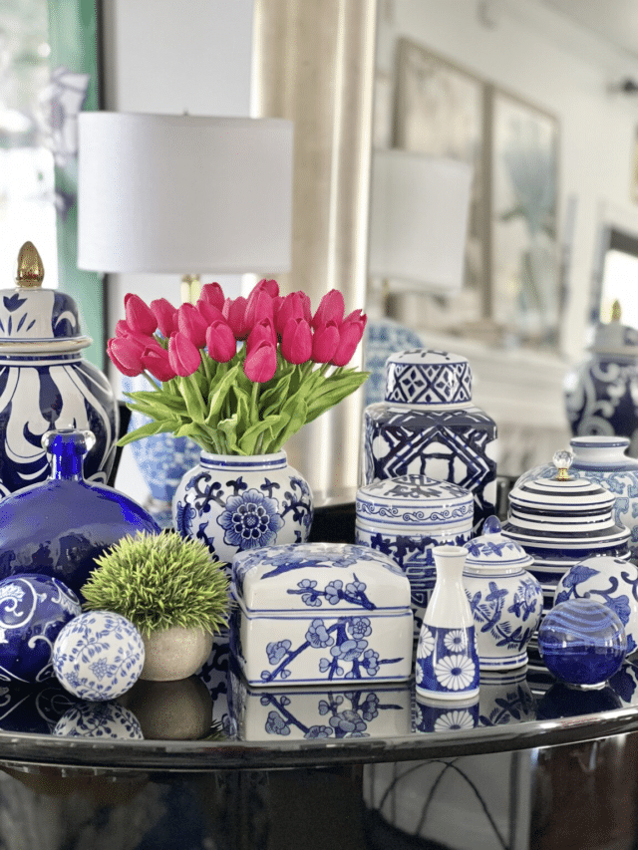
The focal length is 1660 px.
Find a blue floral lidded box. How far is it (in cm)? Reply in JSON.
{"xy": [320, 615], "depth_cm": 165.0}
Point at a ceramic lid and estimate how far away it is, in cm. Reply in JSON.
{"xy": [318, 579], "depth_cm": 165.8}
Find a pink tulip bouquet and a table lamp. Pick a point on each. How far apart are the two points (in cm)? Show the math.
Pink tulip bouquet: at (237, 366), depth ≈ 181.3 cm
Table lamp: at (182, 216), depth ≈ 295.8 cm
Gap across the image ≈ 34.4 cm
Depth gap = 295.8 − 181.3 = 114.5 cm
Distance = √(gap across the image² + depth gap²) = √(34.4² + 114.5²) = 119.6 cm
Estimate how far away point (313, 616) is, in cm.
165.0
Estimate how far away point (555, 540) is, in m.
1.80
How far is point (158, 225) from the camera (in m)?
2.97
